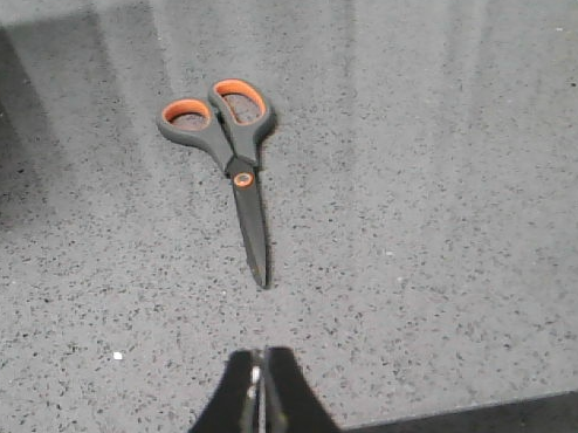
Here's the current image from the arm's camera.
1. Lateral offset, tool tip to the scissors at <234, 159>? (Unit: metres) Answer in a sentence.
In the left-right direction, the scissors at <234, 159> is displaced from the claw by 0.013m to the left.
2. What's the approach-axis offset to the scissors at <234, 159> from the fingertips? (Unit: metres) Answer in a sentence.
In the gripper's forward direction, the gap from the tips to the scissors at <234, 159> measures 0.256m.
